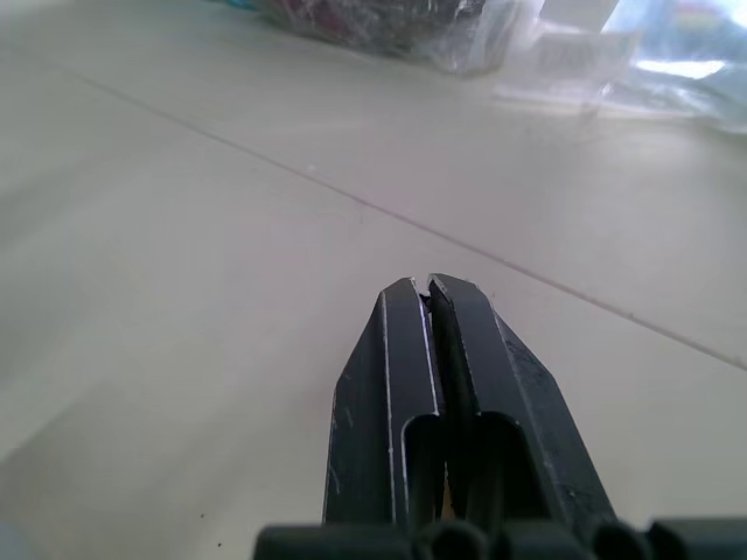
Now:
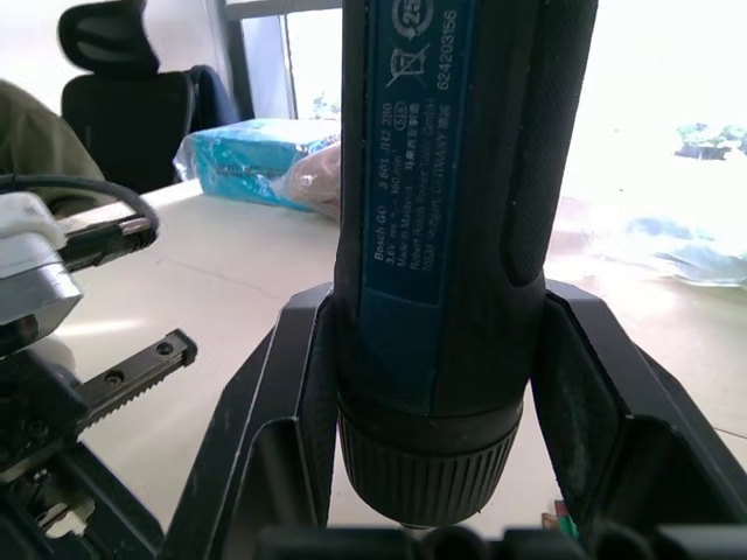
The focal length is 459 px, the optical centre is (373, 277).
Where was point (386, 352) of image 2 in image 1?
moved
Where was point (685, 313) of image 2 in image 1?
[702, 172]
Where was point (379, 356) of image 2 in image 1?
moved
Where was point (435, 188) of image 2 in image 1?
moved
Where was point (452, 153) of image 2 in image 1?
moved
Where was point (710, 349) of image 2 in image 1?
[719, 227]
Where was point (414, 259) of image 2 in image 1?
moved
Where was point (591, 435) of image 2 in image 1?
on the gripper
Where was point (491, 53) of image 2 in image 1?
moved
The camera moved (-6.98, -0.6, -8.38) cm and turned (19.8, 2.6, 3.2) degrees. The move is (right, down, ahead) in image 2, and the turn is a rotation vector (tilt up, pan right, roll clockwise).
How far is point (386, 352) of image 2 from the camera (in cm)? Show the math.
Match in image 1: it moved, so can't triangulate
Estimated depth: about 7.4 cm
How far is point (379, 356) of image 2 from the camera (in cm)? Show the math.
Match in image 1: it moved, so can't triangulate
Estimated depth: about 7.5 cm
